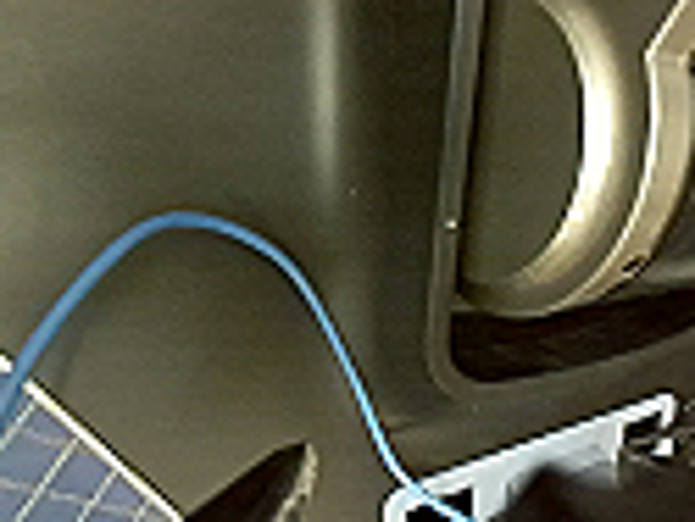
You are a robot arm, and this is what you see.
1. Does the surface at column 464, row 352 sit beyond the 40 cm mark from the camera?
nope
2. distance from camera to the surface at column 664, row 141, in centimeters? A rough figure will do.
Close to 13 cm.
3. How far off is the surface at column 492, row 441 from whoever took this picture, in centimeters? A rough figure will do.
25 cm, roughly.
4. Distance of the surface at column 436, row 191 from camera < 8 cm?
nope
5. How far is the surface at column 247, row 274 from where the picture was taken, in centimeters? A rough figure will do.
Approximately 18 cm.
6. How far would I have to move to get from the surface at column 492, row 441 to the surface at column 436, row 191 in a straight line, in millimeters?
Roughly 146 mm.
